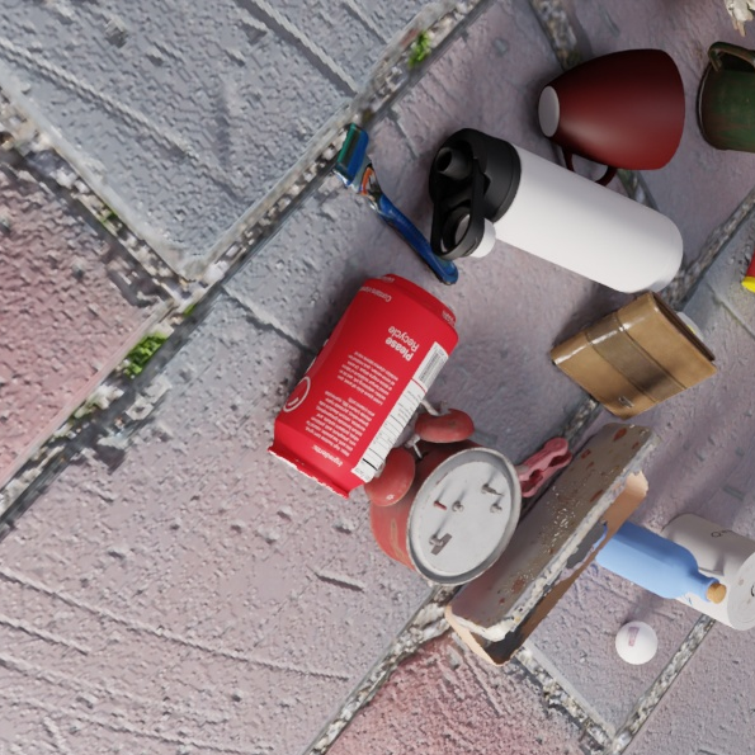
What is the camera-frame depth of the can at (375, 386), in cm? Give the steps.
Edge pixels: (422, 288), (307, 475)
Actual size across the line of sight ≈ 14.7 cm
Apparent size = √((422 − 307)² + (475 − 288)²) = 220 px
Focal length ≈ 1160 px
Depth = focal length × actual size / apparent size = 1160 × 14.7 / 220 = 77.5 cm
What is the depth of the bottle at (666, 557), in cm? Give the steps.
Edge pixels: (610, 540), (723, 597)
Actual size across the line of sight ≈ 11.2 cm
Apparent size = √((723 − 610)² + (597 − 540)²) = 127 px
Depth = focal length × actual size / apparent size = 1160 × 11.2 / 127 = 102.3 cm
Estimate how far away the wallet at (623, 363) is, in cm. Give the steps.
Edge pixels: (581, 388), (690, 323)
Actual size across the line of sight ≈ 10.5 cm
Apparent size = √((690 − 581)² + (388 − 323)²) = 127 px
Depth = focal length × actual size / apparent size = 1160 × 10.5 / 127 = 95.9 cm
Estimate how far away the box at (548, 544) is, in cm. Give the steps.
Edge pixels: (650, 428), (467, 647)
Actual size across the line of sight ≈ 23.5 cm
Apparent size = √((650 − 467)² + (647 − 428)²) = 285 px
Depth = focal length × actual size / apparent size = 1160 × 23.5 / 285 = 95.6 cm
